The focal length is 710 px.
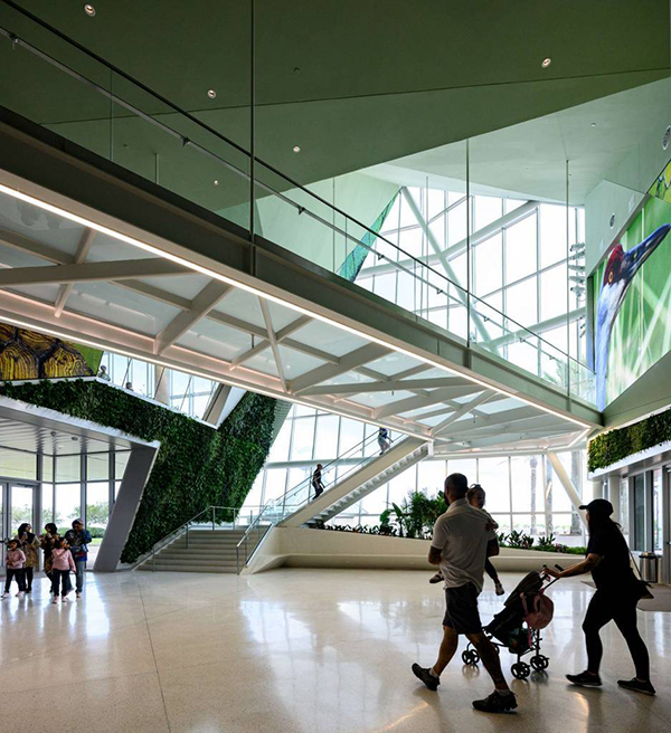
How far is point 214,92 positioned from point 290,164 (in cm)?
252

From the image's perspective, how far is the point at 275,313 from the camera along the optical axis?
11875mm

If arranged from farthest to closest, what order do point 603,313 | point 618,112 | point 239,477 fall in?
point 239,477 → point 603,313 → point 618,112

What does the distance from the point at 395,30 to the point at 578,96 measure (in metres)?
3.35

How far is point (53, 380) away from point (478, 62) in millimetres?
11223

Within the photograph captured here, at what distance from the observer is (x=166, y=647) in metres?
8.60

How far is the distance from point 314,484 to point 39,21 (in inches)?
813

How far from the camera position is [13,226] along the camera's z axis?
8906 mm

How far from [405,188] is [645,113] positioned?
18212mm

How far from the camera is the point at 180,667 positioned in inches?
293

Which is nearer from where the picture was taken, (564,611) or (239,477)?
(564,611)

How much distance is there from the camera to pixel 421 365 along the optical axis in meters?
14.9

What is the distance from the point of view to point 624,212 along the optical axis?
65.1ft

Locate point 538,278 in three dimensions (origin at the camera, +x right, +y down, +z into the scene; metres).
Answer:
(8.16, -3.53, 28.66)

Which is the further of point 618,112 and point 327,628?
point 618,112

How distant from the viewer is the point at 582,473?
1164 inches

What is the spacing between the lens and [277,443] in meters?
37.7

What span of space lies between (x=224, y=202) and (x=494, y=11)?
3.87m

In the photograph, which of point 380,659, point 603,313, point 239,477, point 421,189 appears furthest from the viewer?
point 421,189

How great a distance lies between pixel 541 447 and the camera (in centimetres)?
2620

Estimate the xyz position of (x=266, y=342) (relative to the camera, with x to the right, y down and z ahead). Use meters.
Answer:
(-1.25, -0.44, 12.99)

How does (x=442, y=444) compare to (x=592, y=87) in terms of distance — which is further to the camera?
(x=442, y=444)

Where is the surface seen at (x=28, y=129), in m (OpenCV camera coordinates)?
(-2.57, -1.99, 5.97)
